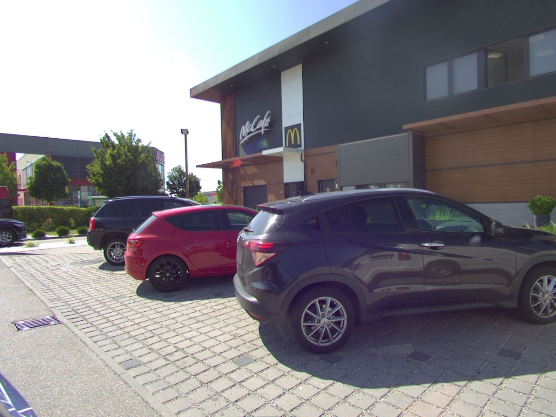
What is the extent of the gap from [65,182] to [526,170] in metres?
50.6

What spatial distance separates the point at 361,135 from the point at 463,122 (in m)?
4.69

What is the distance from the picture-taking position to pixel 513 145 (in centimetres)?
1208

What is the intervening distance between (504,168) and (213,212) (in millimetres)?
10975

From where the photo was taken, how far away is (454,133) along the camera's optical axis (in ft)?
44.3

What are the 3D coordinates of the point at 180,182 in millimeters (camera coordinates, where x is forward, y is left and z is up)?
(59268, 16872, 4309)

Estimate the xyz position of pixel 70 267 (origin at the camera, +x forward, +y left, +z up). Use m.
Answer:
(8.60, 5.22, -1.44)

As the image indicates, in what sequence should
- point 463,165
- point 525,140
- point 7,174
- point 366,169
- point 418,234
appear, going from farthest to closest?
point 7,174
point 366,169
point 463,165
point 525,140
point 418,234

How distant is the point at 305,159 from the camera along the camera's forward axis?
18875 millimetres

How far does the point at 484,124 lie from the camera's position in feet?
41.6

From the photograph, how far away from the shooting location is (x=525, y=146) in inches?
466

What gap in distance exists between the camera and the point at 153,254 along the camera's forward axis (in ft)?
18.9

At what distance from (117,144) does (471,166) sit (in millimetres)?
22503

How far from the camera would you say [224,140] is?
24332 millimetres

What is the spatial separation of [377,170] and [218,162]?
11071 mm

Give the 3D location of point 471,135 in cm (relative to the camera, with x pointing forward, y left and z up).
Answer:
(1300, -717, 264)

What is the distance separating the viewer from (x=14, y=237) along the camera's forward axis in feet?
45.9

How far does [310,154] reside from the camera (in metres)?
18.7

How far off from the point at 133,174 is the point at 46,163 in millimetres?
31217

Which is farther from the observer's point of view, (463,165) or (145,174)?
(145,174)

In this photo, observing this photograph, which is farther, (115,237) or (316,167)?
(316,167)

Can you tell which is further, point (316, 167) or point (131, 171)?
point (131, 171)

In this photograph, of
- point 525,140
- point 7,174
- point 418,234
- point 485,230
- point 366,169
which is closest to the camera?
point 418,234
